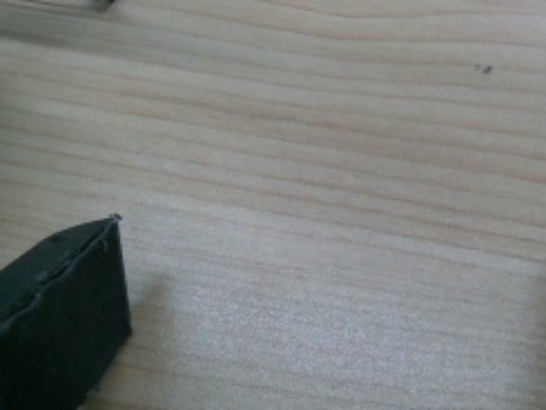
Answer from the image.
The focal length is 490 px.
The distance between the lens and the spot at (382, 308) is 9.6 cm.
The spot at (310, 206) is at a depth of 10.8 cm.
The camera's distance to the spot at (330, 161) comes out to 11.2 cm.
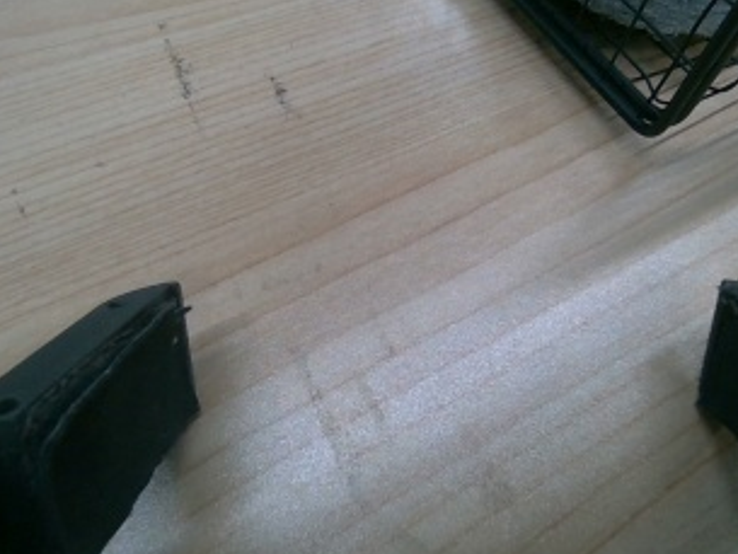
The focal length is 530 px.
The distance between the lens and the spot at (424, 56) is 13.4 cm.
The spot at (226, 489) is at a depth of 9.1 cm.
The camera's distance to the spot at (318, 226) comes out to 11.3 cm.
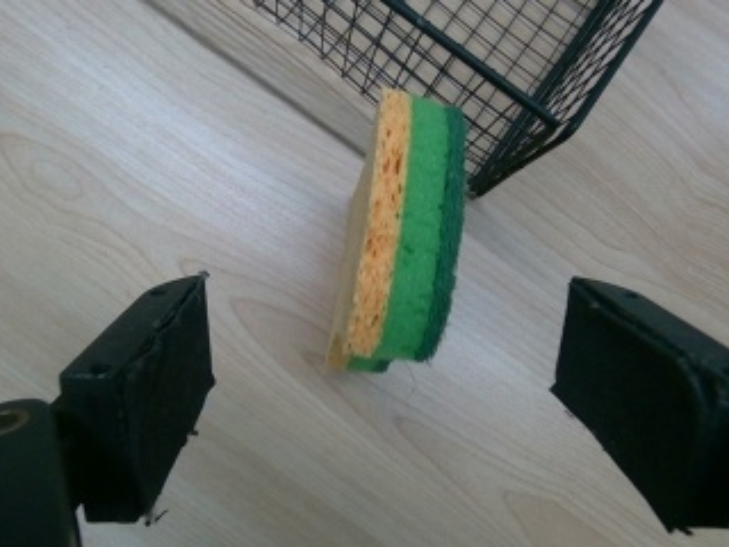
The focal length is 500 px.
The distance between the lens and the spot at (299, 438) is 21.4 cm.
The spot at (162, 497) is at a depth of 20.2 cm.
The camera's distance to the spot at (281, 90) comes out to 23.2 cm.
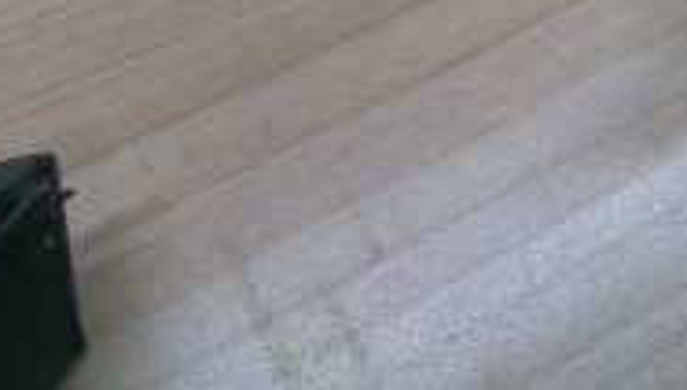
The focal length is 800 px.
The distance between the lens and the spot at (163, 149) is 10.8 cm.
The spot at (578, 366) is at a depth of 9.5 cm.
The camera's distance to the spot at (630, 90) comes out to 10.8 cm.
